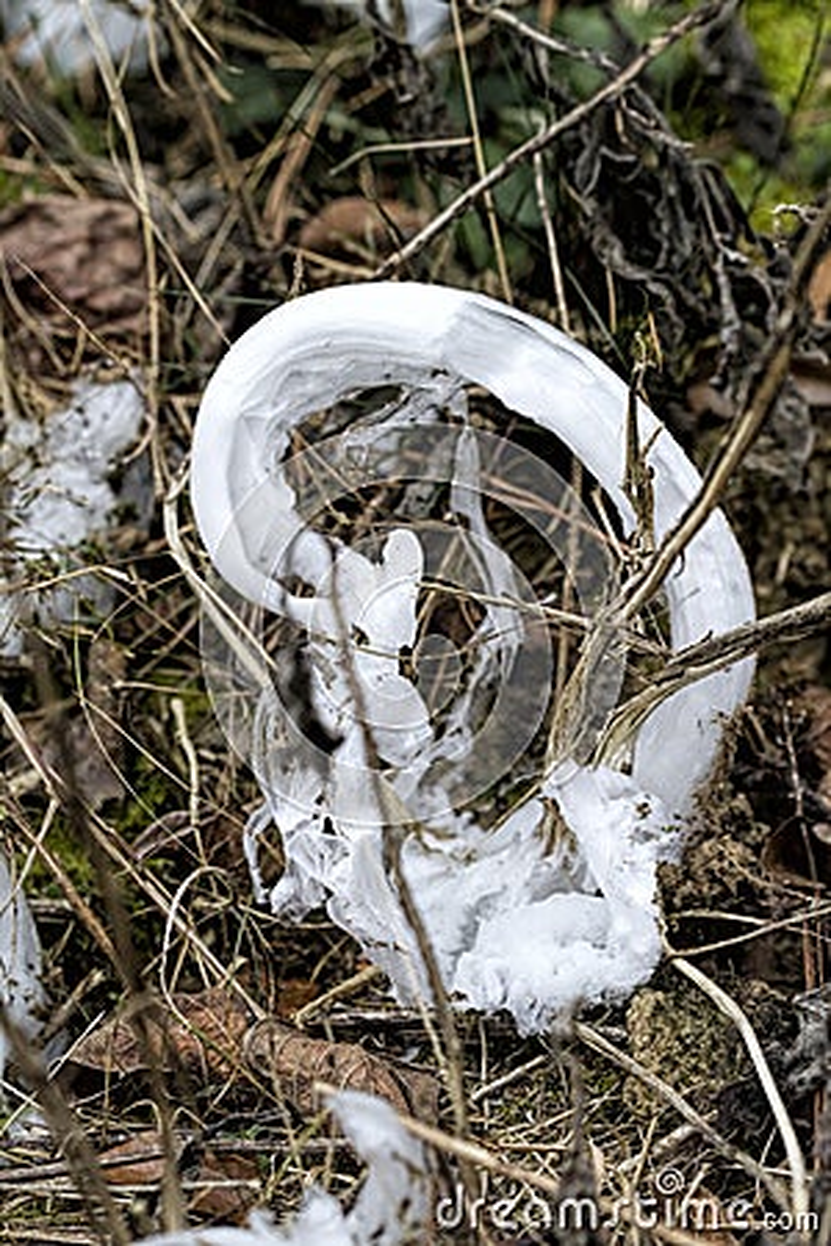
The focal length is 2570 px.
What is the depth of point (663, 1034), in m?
0.404
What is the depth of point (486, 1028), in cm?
41.8
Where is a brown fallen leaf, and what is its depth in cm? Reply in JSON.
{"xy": [247, 1048], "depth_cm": 40.6}
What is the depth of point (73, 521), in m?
0.523
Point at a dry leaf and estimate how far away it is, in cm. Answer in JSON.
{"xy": [333, 1070], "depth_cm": 40.6}
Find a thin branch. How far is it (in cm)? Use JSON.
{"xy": [765, 1084], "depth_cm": 37.8}
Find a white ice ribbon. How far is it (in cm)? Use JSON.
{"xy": [342, 815], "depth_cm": 42.3}
